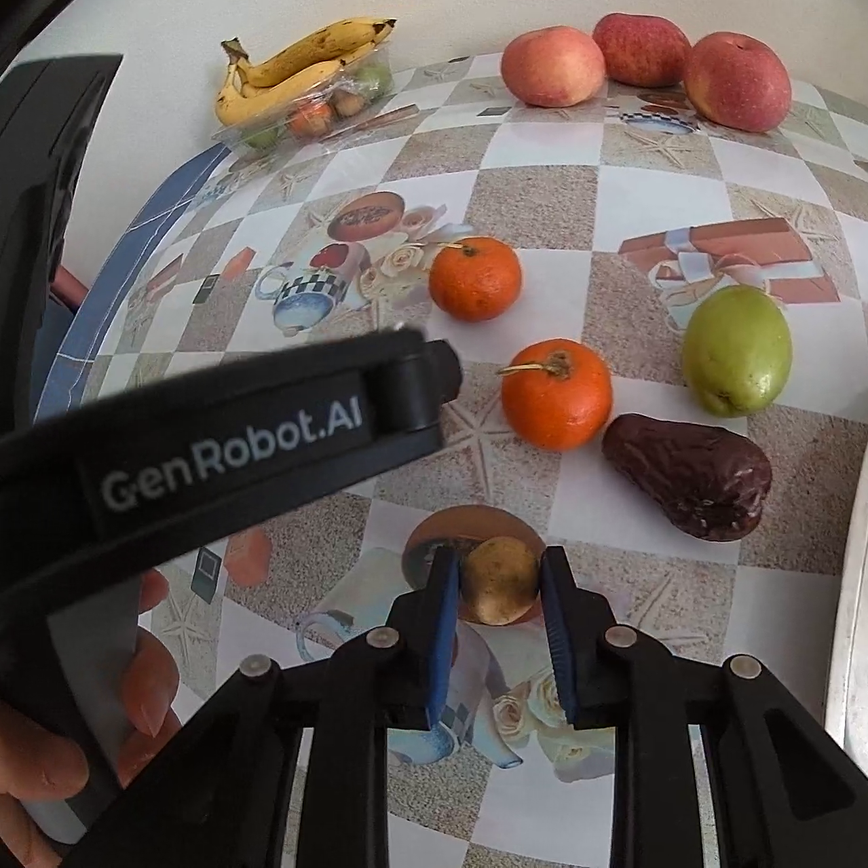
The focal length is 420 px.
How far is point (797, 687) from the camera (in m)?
0.095
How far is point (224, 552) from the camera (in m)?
0.156
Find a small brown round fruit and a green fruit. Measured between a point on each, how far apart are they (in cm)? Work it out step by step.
Small brown round fruit: pixel (498, 587), depth: about 11.1 cm
Green fruit: pixel (736, 351), depth: about 10.4 cm
Offset in the image plane: about 9.6 cm
Depth offset = 11.1 - 10.4 = 0.7 cm
Straight-line distance = sqrt(offset in the image plane^2 + depth offset^2) = sqrt(9.6^2 + 0.7^2) = 9.6 cm
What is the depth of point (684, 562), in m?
0.119
